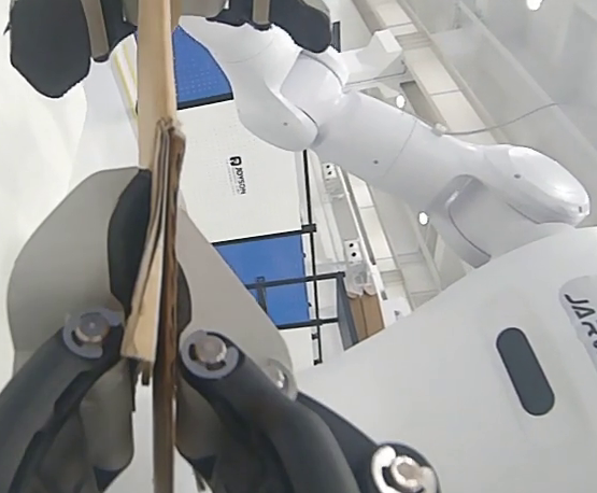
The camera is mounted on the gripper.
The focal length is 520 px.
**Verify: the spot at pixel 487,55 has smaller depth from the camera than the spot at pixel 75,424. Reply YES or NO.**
NO

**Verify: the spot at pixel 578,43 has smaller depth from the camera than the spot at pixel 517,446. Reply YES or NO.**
NO

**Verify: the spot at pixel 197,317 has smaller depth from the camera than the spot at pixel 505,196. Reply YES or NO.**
YES

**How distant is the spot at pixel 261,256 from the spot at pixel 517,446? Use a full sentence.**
The direct distance between the spot at pixel 517,446 and the spot at pixel 261,256 works out to 360 cm.

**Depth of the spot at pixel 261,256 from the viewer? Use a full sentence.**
Looking through the camera, the spot at pixel 261,256 is about 399 cm away.

